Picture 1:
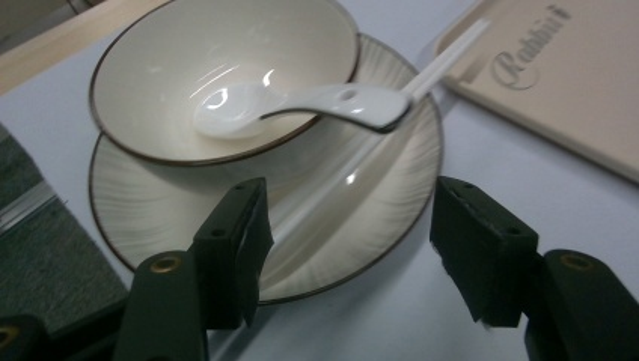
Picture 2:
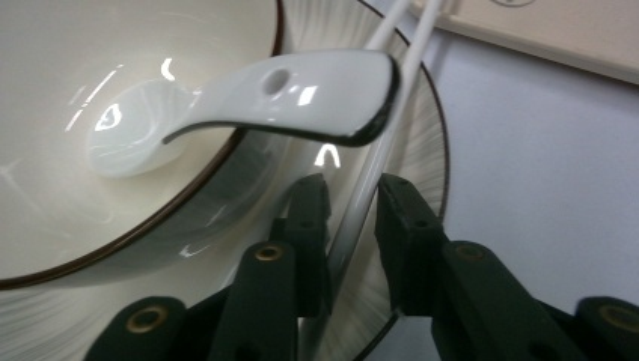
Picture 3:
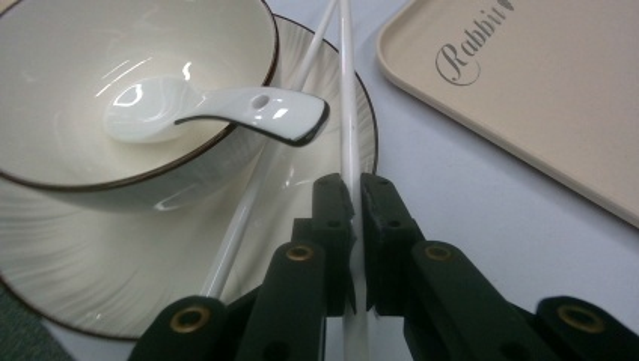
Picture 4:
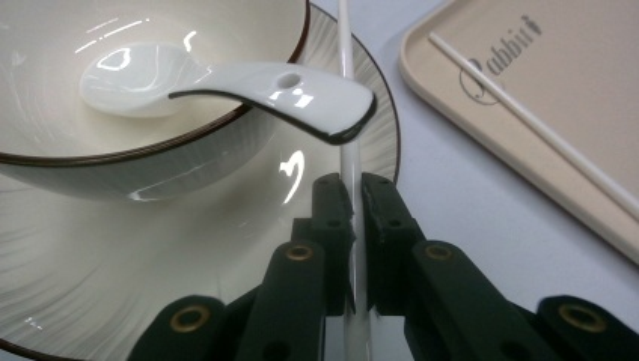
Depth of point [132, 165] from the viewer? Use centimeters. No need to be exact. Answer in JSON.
{"result_cm": 8}
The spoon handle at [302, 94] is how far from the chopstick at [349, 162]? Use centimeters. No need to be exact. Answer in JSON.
{"result_cm": 6}
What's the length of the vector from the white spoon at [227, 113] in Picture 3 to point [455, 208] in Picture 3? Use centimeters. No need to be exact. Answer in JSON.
{"result_cm": 13}
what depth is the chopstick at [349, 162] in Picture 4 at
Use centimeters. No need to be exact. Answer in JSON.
{"result_cm": 13}
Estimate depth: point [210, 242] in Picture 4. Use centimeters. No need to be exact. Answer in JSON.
{"result_cm": 14}
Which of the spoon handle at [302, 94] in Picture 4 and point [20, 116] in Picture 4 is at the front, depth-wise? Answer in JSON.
{"result": "spoon handle at [302, 94] in Picture 4"}
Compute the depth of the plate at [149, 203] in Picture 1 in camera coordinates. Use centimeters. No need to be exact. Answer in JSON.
{"result_cm": 18}
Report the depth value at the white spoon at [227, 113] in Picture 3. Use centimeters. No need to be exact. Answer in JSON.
{"result_cm": 11}
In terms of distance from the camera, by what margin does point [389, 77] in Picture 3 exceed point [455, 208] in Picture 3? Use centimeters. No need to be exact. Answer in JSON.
{"result_cm": 3}
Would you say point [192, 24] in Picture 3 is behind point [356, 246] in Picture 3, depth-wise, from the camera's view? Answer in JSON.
{"result": true}
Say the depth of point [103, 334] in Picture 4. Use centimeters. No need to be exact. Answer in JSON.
{"result_cm": 11}
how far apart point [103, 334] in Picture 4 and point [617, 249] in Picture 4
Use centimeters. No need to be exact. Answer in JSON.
{"result_cm": 23}
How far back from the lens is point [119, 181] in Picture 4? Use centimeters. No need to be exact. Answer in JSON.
{"result_cm": 8}
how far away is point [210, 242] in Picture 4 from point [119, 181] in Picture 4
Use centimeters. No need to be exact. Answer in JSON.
{"result_cm": 6}
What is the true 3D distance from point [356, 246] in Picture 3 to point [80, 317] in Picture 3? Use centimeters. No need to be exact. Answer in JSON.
{"result_cm": 12}
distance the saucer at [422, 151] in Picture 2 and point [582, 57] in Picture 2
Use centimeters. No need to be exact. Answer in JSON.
{"result_cm": 8}
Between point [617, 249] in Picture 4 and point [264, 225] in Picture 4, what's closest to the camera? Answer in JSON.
{"result": "point [264, 225] in Picture 4"}
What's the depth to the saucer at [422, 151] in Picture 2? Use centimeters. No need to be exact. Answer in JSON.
{"result_cm": 14}
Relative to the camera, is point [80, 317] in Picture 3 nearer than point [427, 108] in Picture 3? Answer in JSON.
{"result": true}
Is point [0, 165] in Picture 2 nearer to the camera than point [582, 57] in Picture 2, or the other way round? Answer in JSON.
{"result": "point [0, 165] in Picture 2"}
